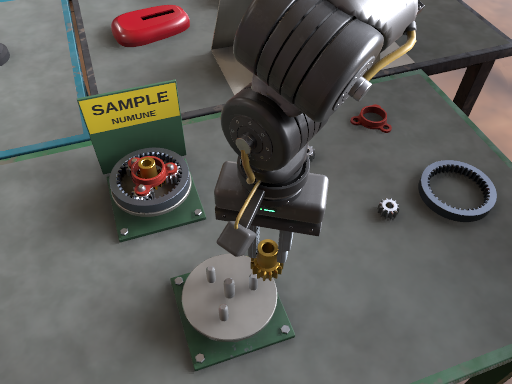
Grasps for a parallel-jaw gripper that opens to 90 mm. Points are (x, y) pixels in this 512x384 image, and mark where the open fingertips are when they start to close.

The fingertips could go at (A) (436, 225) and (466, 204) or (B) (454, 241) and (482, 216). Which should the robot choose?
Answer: A

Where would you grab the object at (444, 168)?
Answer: [[415, 174], [436, 183]]

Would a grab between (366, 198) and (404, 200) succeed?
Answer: No

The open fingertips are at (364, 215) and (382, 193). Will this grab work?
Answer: No

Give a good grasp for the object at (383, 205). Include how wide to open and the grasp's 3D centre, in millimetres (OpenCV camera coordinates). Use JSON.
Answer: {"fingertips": [[371, 205], [403, 217]], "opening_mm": 54, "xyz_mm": [217, 32, 762]}

